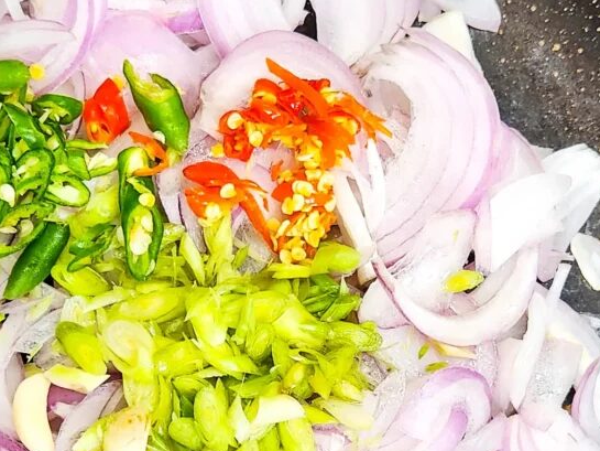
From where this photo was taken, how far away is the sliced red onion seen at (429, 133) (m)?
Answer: 0.292 m
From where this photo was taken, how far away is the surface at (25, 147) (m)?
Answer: 0.267 m
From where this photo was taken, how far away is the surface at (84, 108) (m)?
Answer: 0.289 m
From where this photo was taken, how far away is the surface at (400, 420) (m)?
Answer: 0.289 m
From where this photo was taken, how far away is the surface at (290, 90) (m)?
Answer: 0.276 m
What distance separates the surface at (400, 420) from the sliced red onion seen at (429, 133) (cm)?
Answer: 7.3 cm
